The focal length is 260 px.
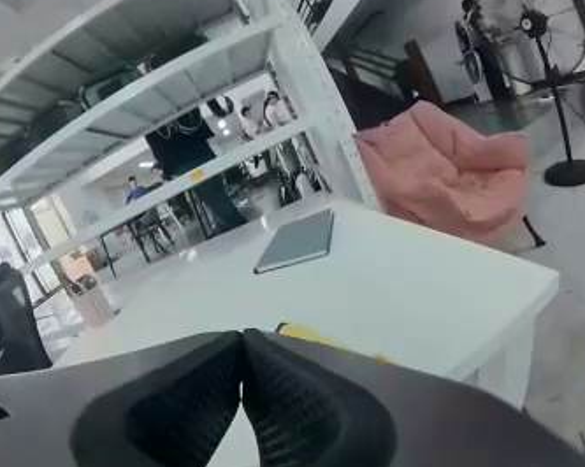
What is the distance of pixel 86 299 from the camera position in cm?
57.0

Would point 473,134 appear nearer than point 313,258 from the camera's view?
No

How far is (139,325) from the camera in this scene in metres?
0.528

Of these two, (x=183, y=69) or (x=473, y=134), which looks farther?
(x=473, y=134)

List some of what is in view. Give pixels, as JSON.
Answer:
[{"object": "knife", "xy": [310, 339]}]

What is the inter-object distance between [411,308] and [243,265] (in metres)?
0.414

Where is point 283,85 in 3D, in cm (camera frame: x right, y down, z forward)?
(-2.8, -88.3, 145.2)

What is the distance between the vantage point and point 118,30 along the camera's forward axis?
3.039 feet

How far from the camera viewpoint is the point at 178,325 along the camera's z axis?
18.59 inches

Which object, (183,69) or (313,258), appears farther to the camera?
(183,69)

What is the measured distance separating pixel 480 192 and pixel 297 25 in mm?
1129

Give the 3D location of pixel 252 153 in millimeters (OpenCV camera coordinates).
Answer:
(-154, -314, 1007)

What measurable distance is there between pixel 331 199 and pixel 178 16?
1.367 metres

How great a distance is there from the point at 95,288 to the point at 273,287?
0.505 m

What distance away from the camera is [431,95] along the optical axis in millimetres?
3850

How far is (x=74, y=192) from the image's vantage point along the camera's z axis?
227.40 inches

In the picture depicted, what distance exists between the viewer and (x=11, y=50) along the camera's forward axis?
3.435ft

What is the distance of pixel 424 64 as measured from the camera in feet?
12.032
